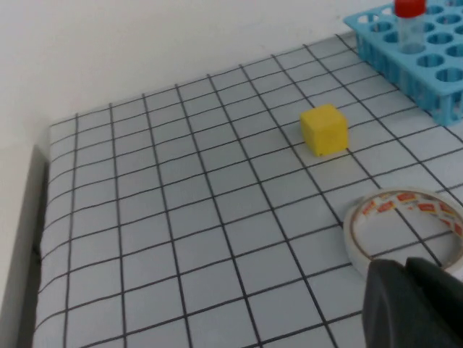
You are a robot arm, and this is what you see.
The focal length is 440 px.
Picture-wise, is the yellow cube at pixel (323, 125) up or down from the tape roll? up
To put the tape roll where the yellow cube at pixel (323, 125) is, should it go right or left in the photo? left
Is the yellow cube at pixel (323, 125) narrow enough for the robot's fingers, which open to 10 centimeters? Yep
